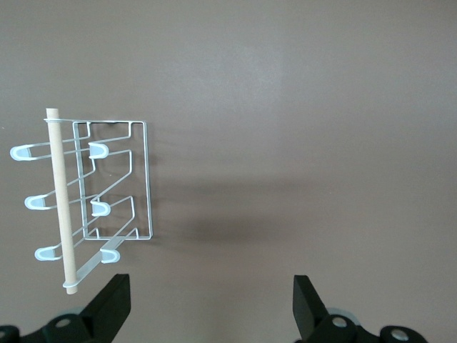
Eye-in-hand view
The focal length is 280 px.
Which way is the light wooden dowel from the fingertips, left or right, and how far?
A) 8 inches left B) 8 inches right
A) 8 inches left
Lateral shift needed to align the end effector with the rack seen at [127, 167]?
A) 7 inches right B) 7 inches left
B) 7 inches left
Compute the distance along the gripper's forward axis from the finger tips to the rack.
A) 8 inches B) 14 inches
B) 14 inches
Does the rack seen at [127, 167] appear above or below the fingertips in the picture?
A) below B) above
B) above
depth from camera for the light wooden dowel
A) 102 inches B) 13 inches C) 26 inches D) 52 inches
B) 13 inches
